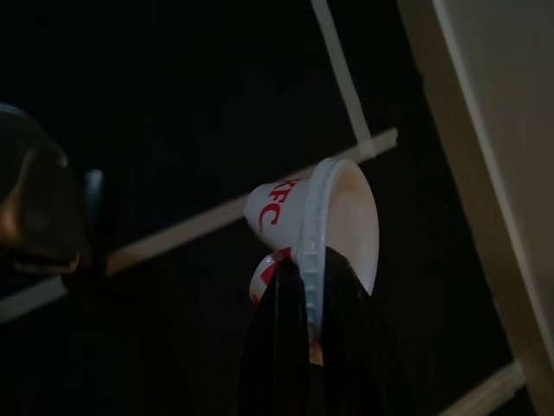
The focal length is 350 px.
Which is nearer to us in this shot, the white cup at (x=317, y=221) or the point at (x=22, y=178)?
It's the white cup at (x=317, y=221).
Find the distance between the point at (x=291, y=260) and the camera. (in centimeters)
Depth: 9.7 cm.
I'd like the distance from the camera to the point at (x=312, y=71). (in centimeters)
Maybe 62.7 cm.
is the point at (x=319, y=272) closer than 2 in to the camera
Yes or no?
No.
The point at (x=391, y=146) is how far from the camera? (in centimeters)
Around 64.8 cm.
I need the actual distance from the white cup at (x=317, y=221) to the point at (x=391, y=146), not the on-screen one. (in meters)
They're about 0.599 m apart.
